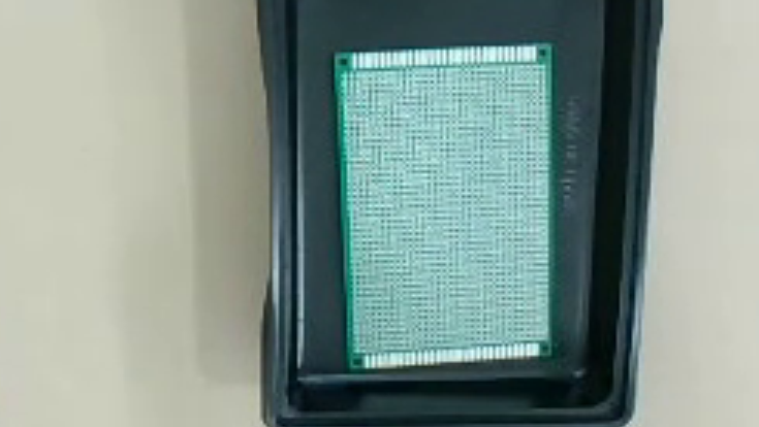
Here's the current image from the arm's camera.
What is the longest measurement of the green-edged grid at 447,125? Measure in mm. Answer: Roughly 119 millimeters.
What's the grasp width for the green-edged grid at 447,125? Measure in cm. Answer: Roughly 8.0 centimeters.
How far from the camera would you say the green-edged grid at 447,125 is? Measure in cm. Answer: Roughly 39.7 centimeters.
